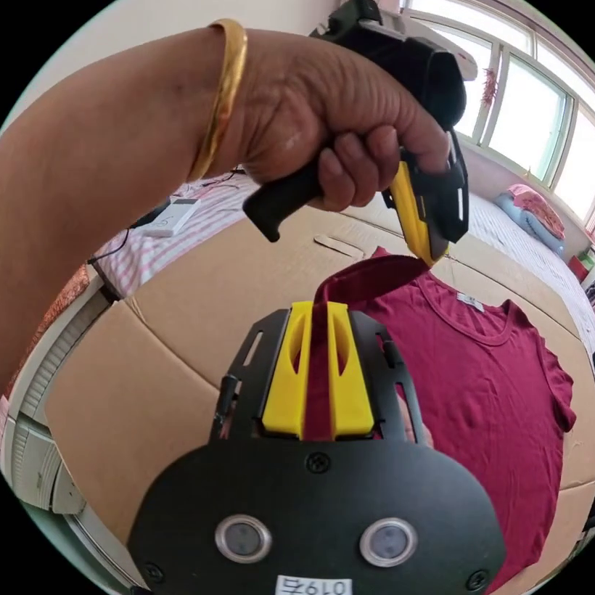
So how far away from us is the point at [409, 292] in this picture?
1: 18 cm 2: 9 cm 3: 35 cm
3
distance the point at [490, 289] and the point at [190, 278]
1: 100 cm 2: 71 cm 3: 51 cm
2
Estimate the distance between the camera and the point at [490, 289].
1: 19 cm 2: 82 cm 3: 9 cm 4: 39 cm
4
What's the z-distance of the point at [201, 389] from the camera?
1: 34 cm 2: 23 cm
2
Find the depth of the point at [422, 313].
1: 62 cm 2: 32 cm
2
